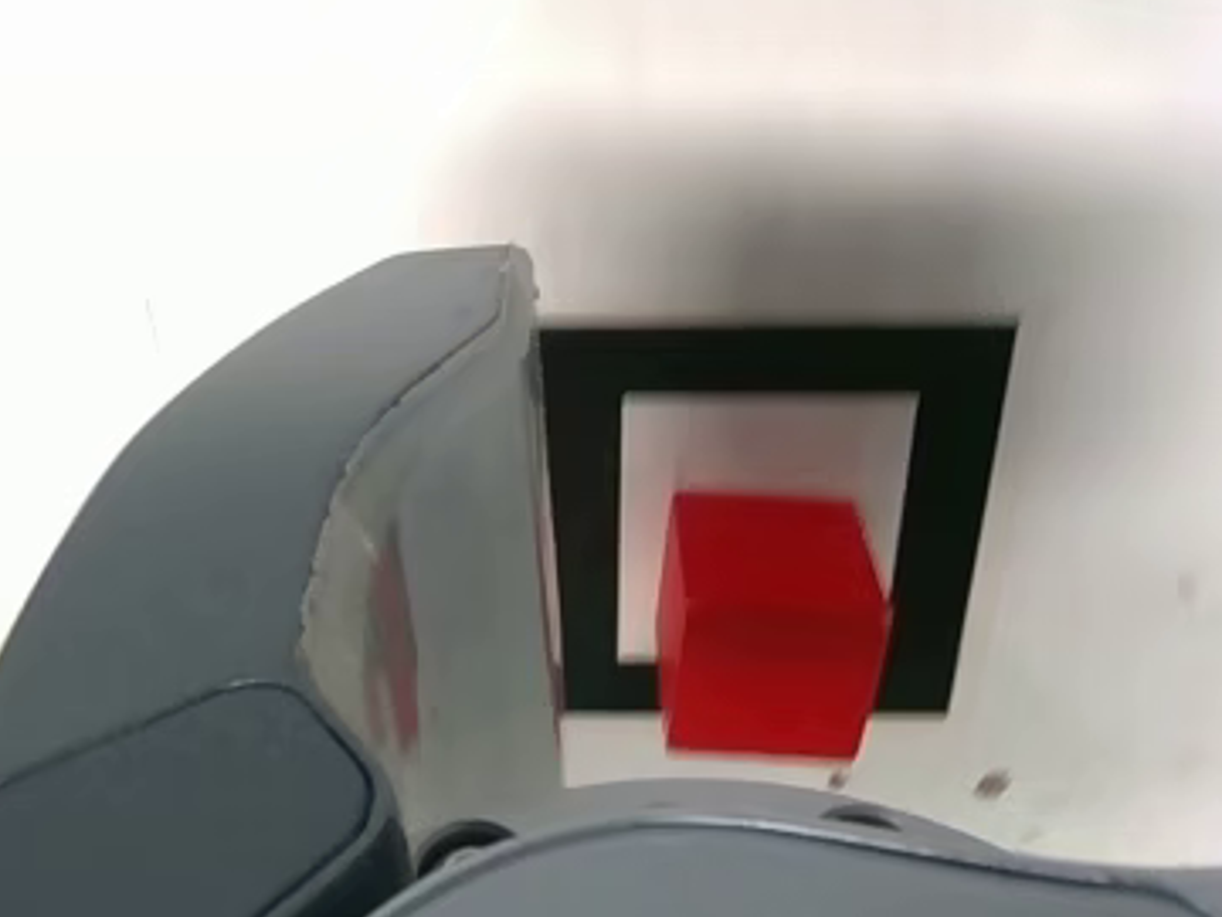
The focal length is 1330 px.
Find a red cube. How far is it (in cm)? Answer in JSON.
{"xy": [772, 616], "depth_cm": 25.3}
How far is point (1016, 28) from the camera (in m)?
0.24
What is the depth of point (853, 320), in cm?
26.8
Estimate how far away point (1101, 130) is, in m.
0.25
